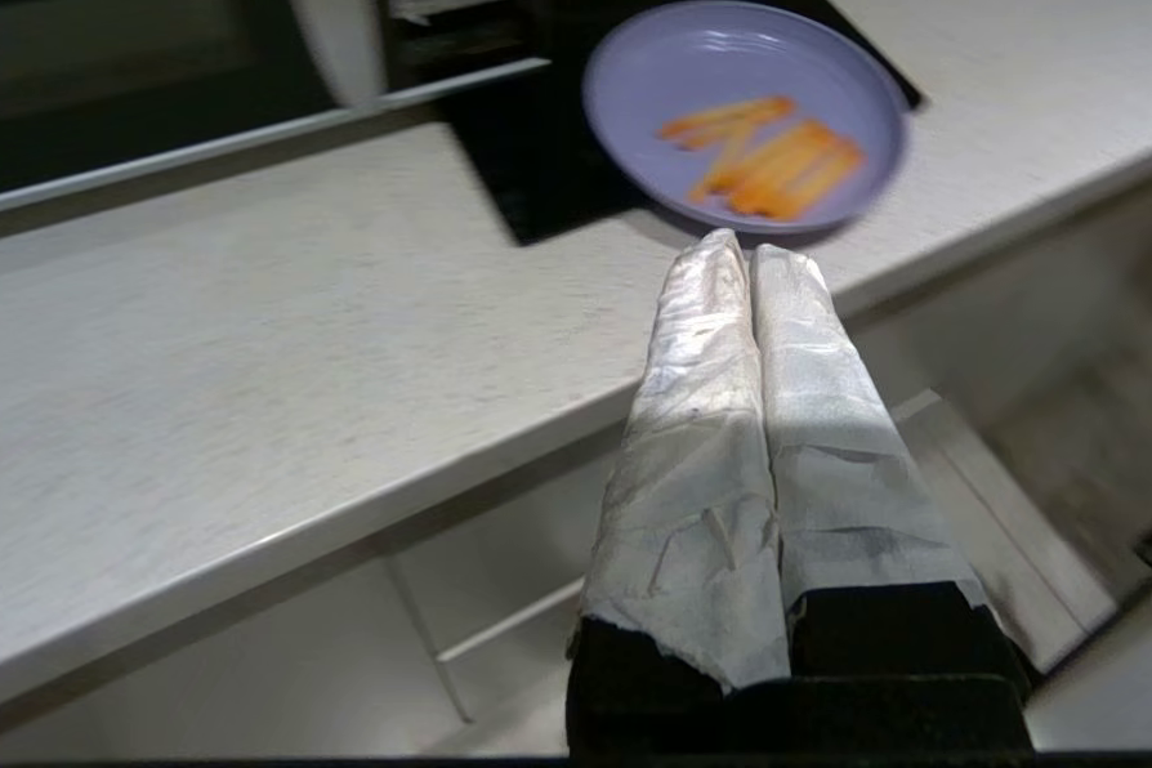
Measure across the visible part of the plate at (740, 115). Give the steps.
True size: about 19.7 cm
Edges: (584, 76), (901, 155)
Size in pixels = sqrt((901 - 584)^2 + (155 - 76)^2) = 327 px
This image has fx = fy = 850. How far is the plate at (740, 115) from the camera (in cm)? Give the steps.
Distance from the camera = focal length * true size / size in pixels = 850 * 19.7 / 327 = 51.2 cm
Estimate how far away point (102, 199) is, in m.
0.454
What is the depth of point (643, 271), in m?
0.466
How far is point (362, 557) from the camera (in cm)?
42.3
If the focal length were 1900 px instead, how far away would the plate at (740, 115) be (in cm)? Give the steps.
Distance from the camera = focal length * true size / size in pixels = 1900 * 19.7 / 327 = 114.5 cm
